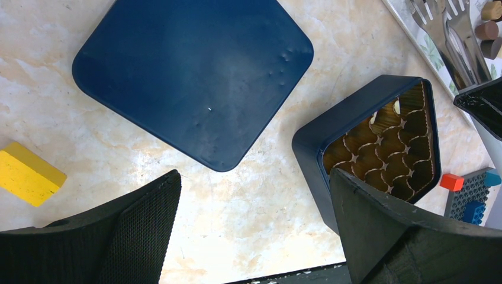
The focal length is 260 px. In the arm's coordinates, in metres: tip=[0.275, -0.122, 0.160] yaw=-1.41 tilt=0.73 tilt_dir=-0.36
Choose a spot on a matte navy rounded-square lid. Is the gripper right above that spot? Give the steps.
Matte navy rounded-square lid: at (194, 64)
Spot straight below the gripper: (202, 130)
Error right in the image: about -0.005 m
Error up in the image: about 0.068 m
Image right, in the arm's axes = (cos(yaw), sin(yaw)) = (cos(-1.41), sin(-1.41)) = (0.160, -0.987)
Image up, in the arm's axes = (-sin(yaw), cos(yaw)) = (0.987, 0.160)
Move = error right * image right + error up * image up = -0.005 * (0.160, -0.987) + 0.068 * (0.987, 0.160) = (0.066, 0.016) m
Goal = tip + move = (0.275, -0.122) + (0.066, 0.016) = (0.341, -0.106) m
Distance to move = sqrt(0.066^2 + 0.016^2) = 0.068 m
Lined up (within 0.02 m)? 0.068 >= 0.02, so no
